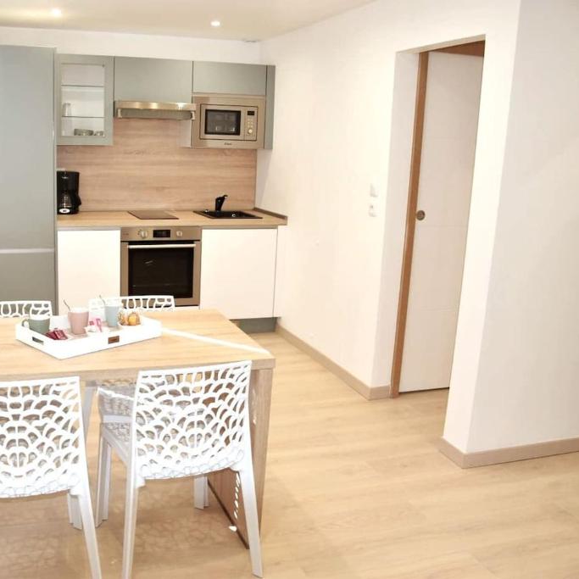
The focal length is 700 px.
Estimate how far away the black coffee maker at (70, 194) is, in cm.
553.1
